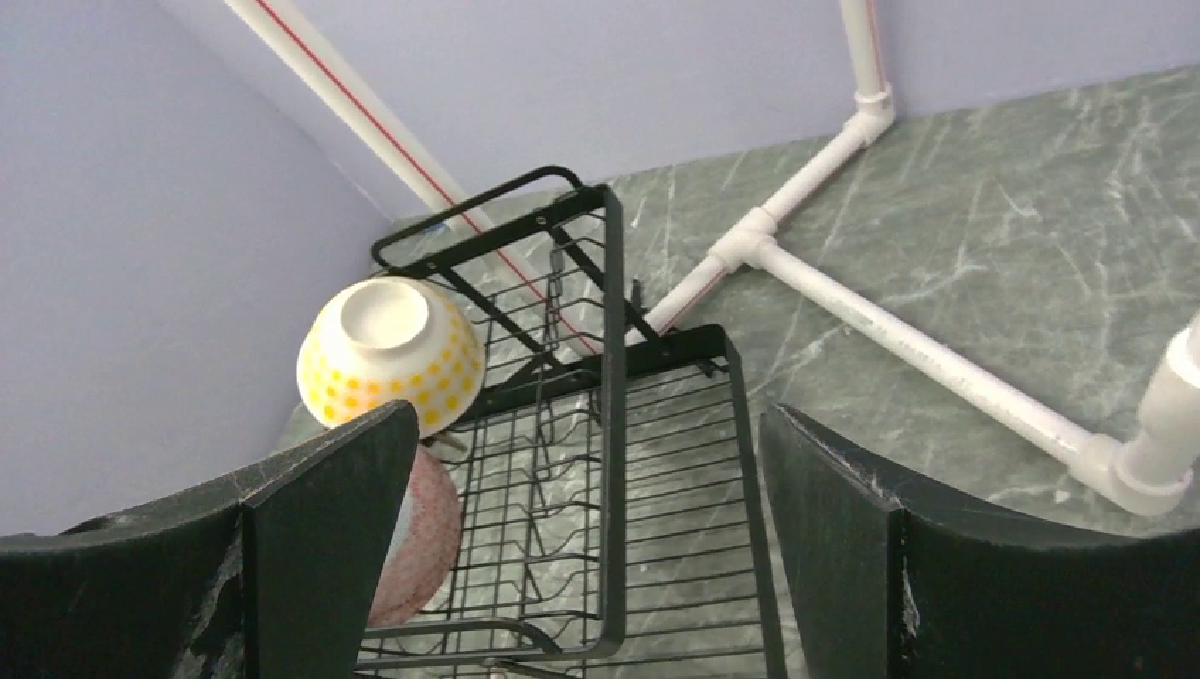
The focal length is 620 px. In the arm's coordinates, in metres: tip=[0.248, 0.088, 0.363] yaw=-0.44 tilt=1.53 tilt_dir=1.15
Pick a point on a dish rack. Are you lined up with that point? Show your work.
Dish rack: pixel (610, 579)
Going straight down, the gripper lands at: (870, 657)
Gap right in the image ≈ -0.060 m
Gap up in the image ≈ -0.002 m
Image right, in the arm's axes = (cos(yaw), sin(yaw)) = (cos(-0.44), sin(-0.44)) = (0.905, -0.426)
Image up, in the arm's axes = (-sin(yaw), cos(yaw)) = (0.426, 0.905)
Move = gap right · image right + gap up · image up = -0.060 · (0.905, -0.426) + (-0.002) · (0.426, 0.905) = (-0.055, 0.024) m
Goal = tip + move = (0.248, 0.088) + (-0.055, 0.024) = (0.193, 0.112) m
Length of the move = √((-0.055)² + 0.024²) = 0.060 m
Lined up (within 0.02 m)? 0.060 ≥ 0.02, so no
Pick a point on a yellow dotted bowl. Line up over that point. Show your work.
Yellow dotted bowl: pixel (389, 347)
Going straight down, the gripper lands at: (870, 657)
Gap right in the image ≈ -0.186 m
Gap up in the image ≈ 0.137 m
Image right, in the arm's axes = (cos(yaw), sin(yaw)) = (cos(-0.44), sin(-0.44)) = (0.905, -0.426)
Image up, in the arm's axes = (-sin(yaw), cos(yaw)) = (0.426, 0.905)
Move = gap right · image right + gap up · image up = -0.186 · (0.905, -0.426) + 0.137 · (0.426, 0.905) = (-0.110, 0.203) m
Goal = tip + move = (0.248, 0.088) + (-0.110, 0.203) = (0.138, 0.291) m
Length of the move = √((-0.110)² + 0.203²) = 0.231 m
Lined up before the move (within 0.02 m)? 0.231 ≥ 0.02, so no
